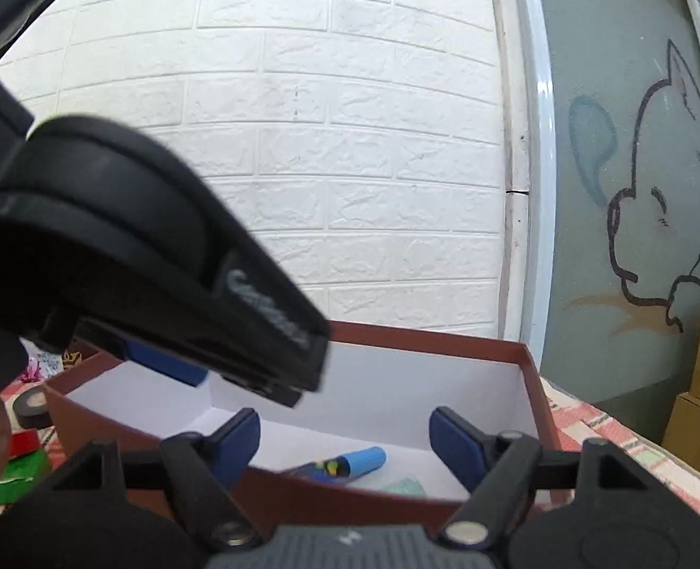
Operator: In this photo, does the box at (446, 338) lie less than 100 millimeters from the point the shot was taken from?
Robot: No
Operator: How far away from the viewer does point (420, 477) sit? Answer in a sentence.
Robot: Point (420, 477) lies at roughly 274 millimeters from the camera.
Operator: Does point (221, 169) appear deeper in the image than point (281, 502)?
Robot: Yes
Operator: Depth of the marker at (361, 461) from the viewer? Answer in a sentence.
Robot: The camera's distance to the marker at (361, 461) comes out to 272 millimeters.
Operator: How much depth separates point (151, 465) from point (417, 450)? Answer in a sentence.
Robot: With point (151, 465) set to zero depth, point (417, 450) sits at 233 millimeters.
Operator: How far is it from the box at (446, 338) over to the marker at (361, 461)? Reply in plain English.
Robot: Straight-line distance, the box at (446, 338) to the marker at (361, 461): 112 millimeters.
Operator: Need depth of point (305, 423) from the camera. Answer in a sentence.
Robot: Seen from the camera, point (305, 423) lies at a depth of 338 millimeters.
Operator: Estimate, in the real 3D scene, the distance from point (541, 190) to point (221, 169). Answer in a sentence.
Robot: As the crow flies, point (541, 190) to point (221, 169) is 491 millimeters.
